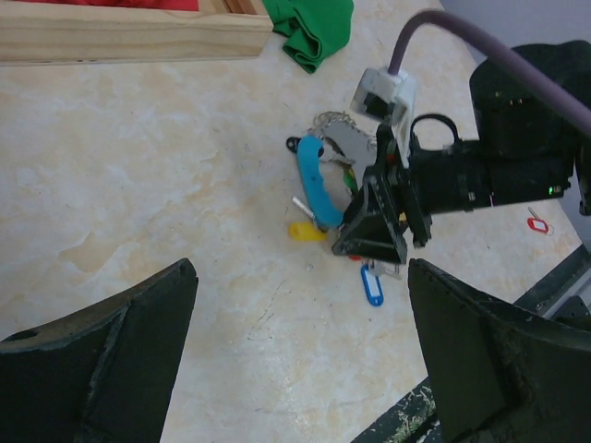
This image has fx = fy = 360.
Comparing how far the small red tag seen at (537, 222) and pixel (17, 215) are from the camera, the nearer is pixel (17, 215).
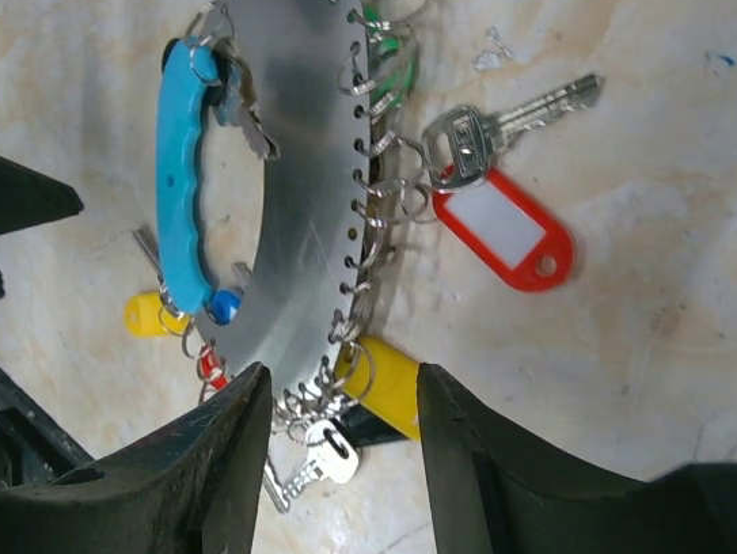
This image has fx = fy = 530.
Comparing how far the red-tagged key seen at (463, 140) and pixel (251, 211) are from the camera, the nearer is the red-tagged key seen at (463, 140).
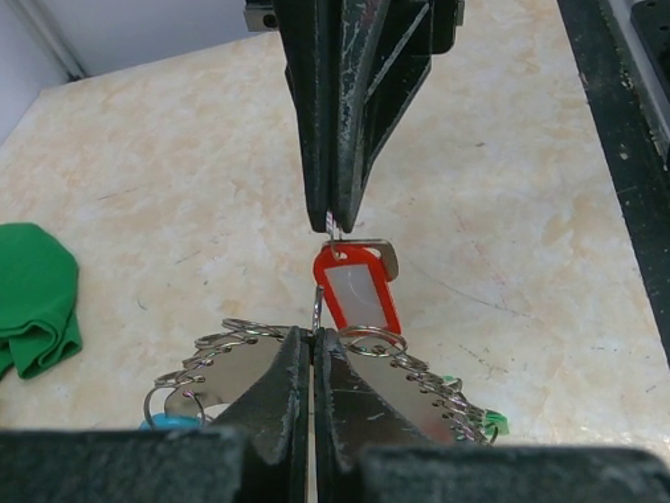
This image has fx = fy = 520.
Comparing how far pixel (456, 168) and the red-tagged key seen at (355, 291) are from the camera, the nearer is the red-tagged key seen at (355, 291).
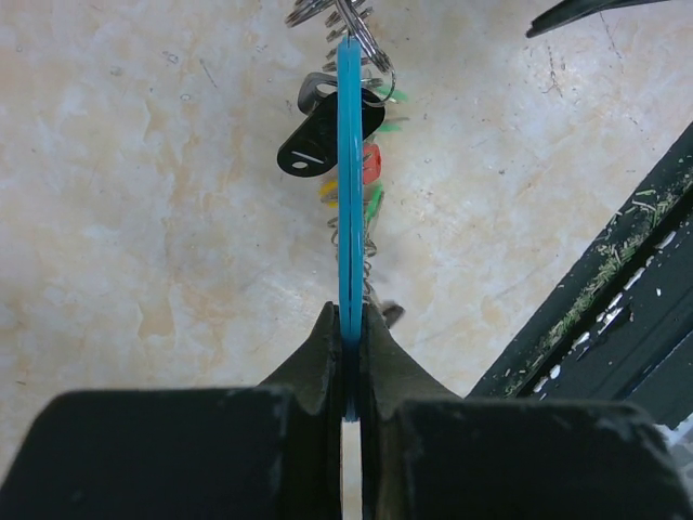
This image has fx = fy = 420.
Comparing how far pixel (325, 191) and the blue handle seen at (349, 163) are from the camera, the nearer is the blue handle seen at (349, 163).
